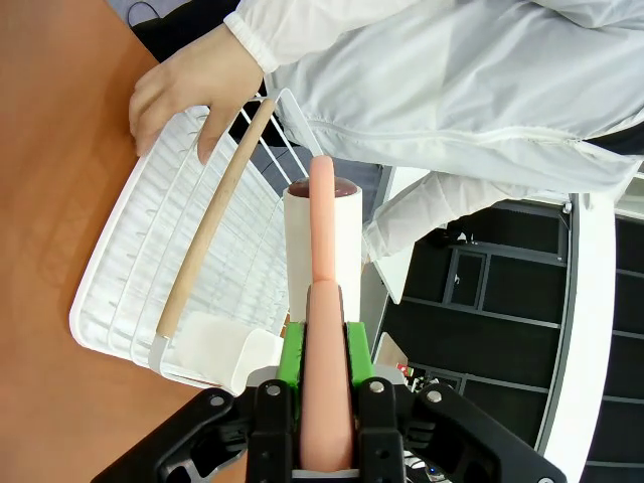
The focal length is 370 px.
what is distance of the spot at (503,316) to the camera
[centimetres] Depth: 427.4 cm.
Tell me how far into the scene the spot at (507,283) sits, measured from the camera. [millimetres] Around 4402 mm.
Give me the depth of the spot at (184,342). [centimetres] The depth is 39.6 cm.
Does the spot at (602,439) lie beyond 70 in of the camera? Yes
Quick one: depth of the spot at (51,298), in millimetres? It's 281 mm away.
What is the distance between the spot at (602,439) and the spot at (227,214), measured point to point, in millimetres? Straight line: 5036 mm.
